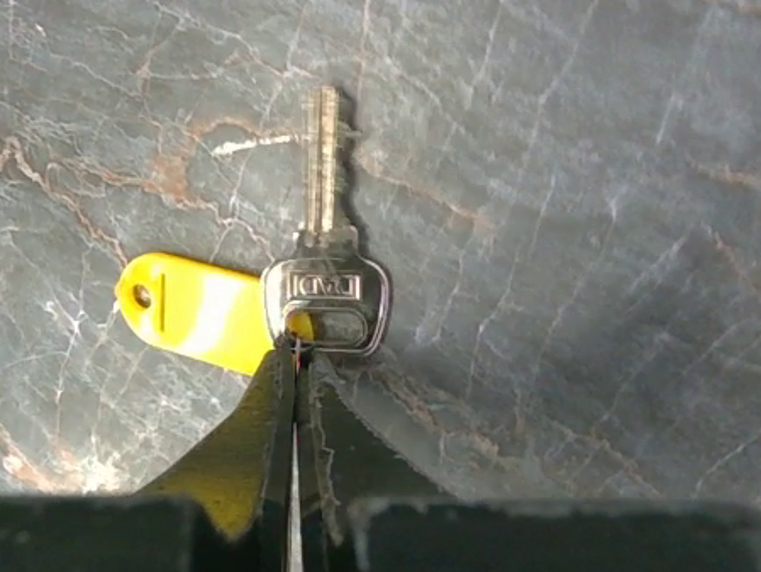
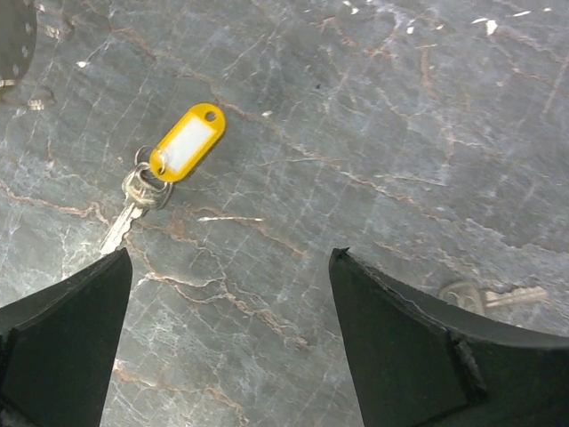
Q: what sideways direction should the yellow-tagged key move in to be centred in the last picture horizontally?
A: right
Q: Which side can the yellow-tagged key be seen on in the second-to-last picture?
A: left
